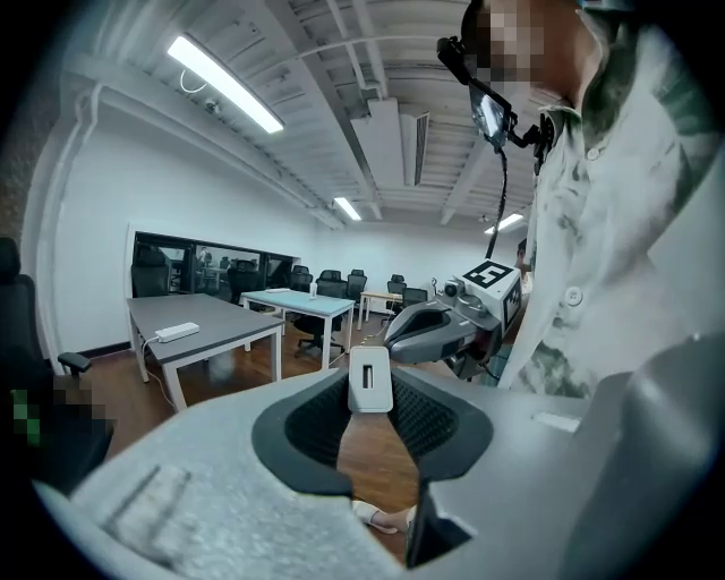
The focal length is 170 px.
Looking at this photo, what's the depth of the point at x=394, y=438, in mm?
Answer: About 1048 millimetres from the camera.
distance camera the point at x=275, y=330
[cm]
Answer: That's 104.1 centimetres.
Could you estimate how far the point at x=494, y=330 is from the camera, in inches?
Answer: It's 6.5 inches away.
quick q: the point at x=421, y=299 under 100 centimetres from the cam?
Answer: nope
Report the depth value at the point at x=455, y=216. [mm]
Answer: That's 3896 millimetres.
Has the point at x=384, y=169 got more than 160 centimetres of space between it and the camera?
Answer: yep
